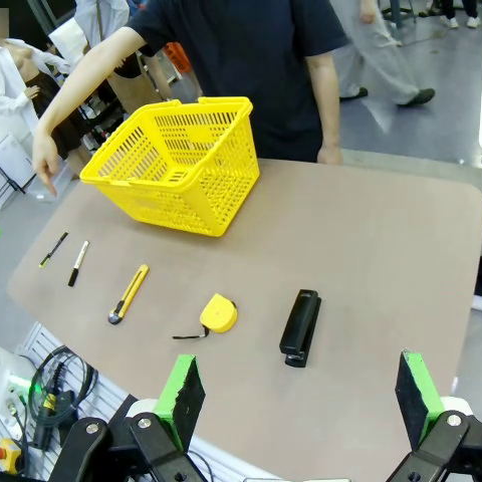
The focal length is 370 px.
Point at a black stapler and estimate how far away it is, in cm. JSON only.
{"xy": [300, 325], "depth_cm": 52.8}
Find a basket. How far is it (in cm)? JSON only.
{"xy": [193, 150], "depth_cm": 84.5}
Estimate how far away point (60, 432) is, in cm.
69.0
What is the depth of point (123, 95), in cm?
194.2
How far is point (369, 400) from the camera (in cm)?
48.1
